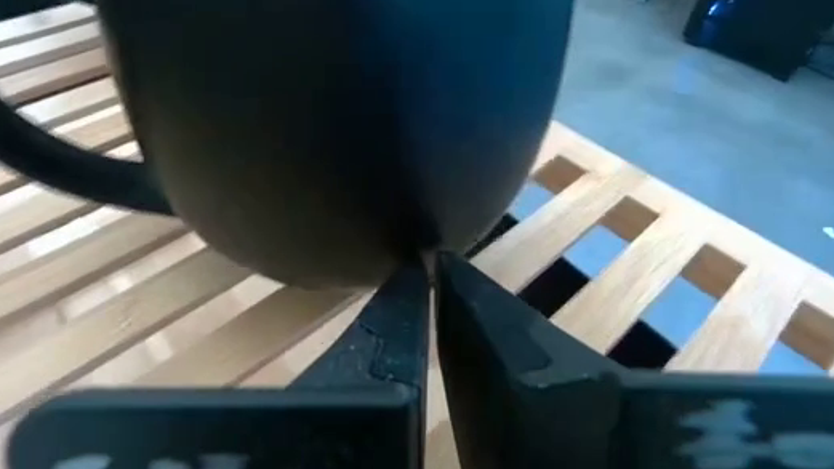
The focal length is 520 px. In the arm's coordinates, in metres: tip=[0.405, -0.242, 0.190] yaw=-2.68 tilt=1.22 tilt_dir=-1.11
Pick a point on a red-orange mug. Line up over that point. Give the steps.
Red-orange mug: at (327, 85)
Where the gripper would land: (425, 284)
Gap right in the image ≈ -0.018 m
Gap up in the image ≈ 0.004 m
Image right, in the arm's axes = (cos(yaw), sin(yaw)) = (cos(-2.68), sin(-2.68)) = (-0.895, -0.445)
Image up, in the arm's axes = (-sin(yaw), cos(yaw)) = (0.445, -0.895)
Move = gap right · image right + gap up · image up = -0.018 · (-0.895, -0.445) + 0.004 · (0.445, -0.895) = (0.018, 0.004) m
Goal = tip + move = (0.405, -0.242) + (0.018, 0.004) = (0.423, -0.238) m
Length of the move = √(0.018² + 0.004²) = 0.018 m
Lined up already (within 0.02 m)? 0.018 < 0.02, so yes
